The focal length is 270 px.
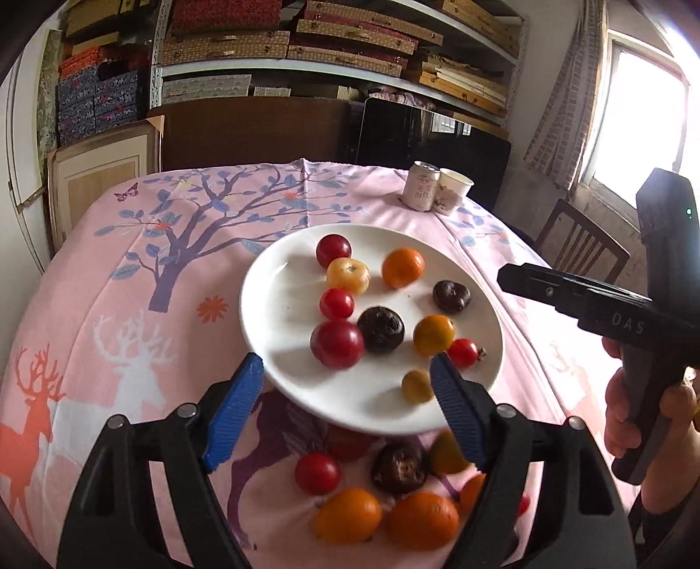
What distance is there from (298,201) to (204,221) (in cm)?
16.5

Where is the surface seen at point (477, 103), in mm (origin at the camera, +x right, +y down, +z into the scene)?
(729, -1025, 1095)

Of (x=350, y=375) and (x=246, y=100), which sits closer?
(x=350, y=375)

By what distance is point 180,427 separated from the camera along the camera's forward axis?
0.199 feet

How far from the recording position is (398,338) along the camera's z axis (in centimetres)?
22.7

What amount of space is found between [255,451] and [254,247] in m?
0.24

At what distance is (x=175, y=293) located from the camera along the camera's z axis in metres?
0.24

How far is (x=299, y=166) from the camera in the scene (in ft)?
1.86

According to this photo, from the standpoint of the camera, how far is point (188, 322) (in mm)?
224

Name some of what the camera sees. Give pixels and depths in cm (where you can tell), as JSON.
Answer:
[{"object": "drink can", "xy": [420, 186], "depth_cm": 47.8}, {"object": "white plate", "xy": [280, 289], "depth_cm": 26.2}, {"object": "paper cup", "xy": [453, 191], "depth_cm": 48.2}, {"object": "orange fruit", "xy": [422, 520]}, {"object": "wooden chair", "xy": [577, 241]}, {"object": "red tomato", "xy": [317, 474], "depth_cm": 13.4}]

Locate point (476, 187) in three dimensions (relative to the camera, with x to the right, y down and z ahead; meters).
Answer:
(0.760, -0.587, 1.360)

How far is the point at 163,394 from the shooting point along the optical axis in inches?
6.58

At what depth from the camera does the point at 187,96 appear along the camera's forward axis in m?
0.77

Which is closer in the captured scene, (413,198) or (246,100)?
(413,198)

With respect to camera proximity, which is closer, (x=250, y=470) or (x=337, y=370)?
(x=250, y=470)

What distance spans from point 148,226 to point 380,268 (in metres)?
0.35

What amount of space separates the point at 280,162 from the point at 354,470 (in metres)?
1.18

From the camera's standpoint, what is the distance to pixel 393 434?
15.1 centimetres
